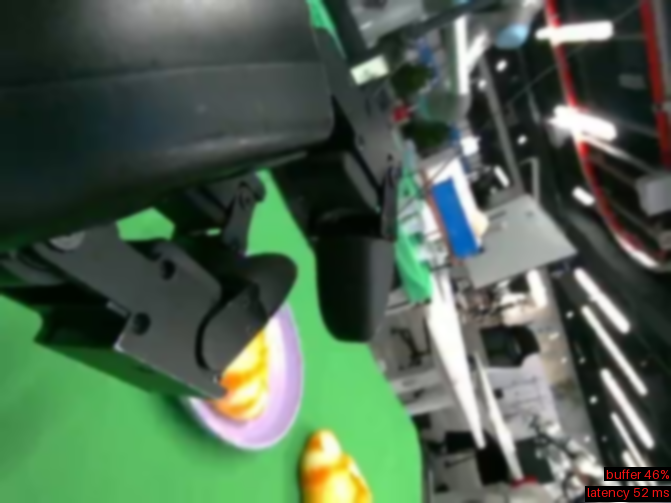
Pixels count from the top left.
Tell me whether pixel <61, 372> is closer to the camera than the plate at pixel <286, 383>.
Yes.
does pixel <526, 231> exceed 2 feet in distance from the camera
Yes.
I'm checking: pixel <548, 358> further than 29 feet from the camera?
No.
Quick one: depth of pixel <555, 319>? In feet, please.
17.5 feet.
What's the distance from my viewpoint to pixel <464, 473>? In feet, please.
10.2 feet.
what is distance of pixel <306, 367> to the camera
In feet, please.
1.7 feet.
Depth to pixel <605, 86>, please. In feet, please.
15.6 feet.
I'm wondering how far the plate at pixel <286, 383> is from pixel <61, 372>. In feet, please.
0.8 feet.
